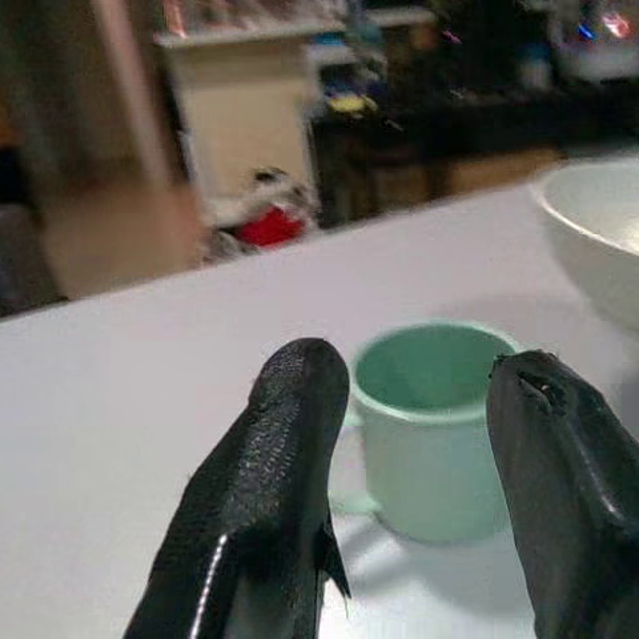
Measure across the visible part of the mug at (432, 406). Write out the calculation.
Real size ≈ 11.0 cm
Edges: (424, 542), (438, 322)
Size in the image = √((438 − 424)² + (542 − 322)²) = 220 px
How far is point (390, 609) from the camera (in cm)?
24.6
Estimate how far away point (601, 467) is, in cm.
6.3
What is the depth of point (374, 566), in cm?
26.6
